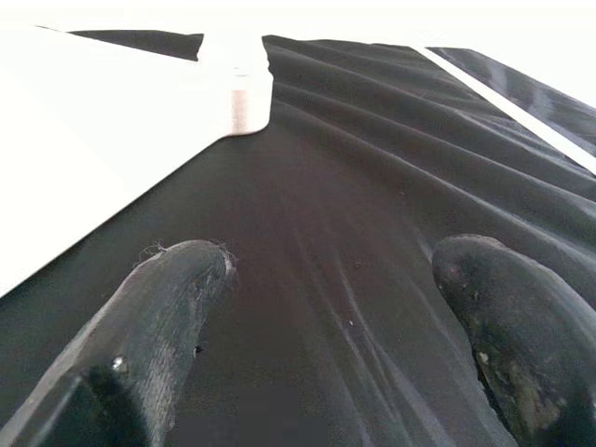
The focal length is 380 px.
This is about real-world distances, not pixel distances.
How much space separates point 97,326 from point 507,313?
74 millimetres

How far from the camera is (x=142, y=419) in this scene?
6.0 cm

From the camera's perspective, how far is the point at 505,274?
7.4 cm

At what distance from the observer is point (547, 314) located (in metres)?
0.07

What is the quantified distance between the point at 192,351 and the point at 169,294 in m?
0.01

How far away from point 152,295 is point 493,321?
6.6cm

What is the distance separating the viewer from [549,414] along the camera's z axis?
60 mm

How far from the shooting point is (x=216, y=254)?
3.59 inches

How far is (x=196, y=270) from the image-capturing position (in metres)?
0.08

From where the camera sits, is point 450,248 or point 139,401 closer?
point 139,401

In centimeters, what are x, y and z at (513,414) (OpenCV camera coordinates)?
(4.0, 3.6, 6.9)

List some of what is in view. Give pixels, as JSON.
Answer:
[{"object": "black cloth", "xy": [372, 187]}]

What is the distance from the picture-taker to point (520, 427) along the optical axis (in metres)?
0.07

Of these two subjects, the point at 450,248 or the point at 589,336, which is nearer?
the point at 589,336

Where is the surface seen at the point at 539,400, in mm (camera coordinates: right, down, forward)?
(40, 30, 62)

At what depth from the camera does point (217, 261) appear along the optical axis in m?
0.09

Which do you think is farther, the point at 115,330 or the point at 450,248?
the point at 450,248

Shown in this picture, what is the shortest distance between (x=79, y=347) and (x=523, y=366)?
0.245 feet
